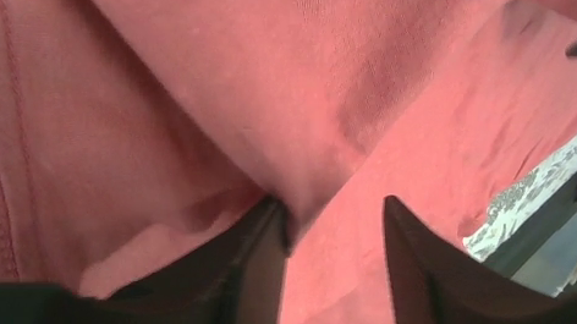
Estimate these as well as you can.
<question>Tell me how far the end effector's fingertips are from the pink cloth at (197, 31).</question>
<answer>approximately 7 centimetres</answer>
